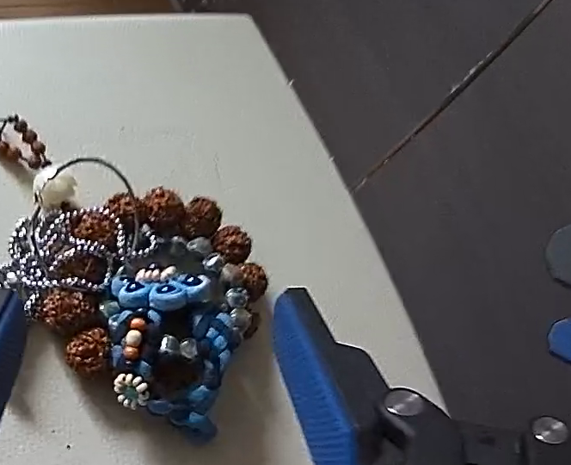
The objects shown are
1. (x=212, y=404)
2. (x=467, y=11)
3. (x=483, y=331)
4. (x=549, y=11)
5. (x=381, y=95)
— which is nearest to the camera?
(x=212, y=404)

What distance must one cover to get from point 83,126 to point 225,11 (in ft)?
2.400

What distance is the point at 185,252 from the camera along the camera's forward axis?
21.9 cm

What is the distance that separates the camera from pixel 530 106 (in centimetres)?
53.0

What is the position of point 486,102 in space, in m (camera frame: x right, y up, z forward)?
(0.238, 0.137, 0.570)

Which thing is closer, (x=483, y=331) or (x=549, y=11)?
(x=549, y=11)

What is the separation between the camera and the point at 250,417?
0.707ft

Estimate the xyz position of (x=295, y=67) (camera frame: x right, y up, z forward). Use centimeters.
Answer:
(2.1, 24.9, 78.8)

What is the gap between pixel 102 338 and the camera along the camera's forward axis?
181 millimetres

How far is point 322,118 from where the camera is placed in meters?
0.769

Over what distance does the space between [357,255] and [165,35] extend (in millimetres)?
164

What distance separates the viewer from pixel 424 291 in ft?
2.268

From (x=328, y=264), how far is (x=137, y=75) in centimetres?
14.0

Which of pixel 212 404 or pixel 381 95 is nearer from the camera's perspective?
pixel 212 404

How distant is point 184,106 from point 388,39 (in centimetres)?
46.1

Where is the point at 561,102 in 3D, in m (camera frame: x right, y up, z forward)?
(0.303, 0.123, 0.501)

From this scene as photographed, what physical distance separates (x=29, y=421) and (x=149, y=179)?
122 mm

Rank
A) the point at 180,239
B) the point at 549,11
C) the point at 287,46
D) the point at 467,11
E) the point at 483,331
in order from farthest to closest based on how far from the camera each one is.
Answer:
the point at 287,46, the point at 483,331, the point at 467,11, the point at 549,11, the point at 180,239

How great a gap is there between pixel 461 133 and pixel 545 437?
572 mm

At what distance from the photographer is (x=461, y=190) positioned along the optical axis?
62.2 centimetres

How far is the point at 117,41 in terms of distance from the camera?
0.264 metres

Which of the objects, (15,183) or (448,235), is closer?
(15,183)

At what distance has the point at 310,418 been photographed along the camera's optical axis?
95 mm
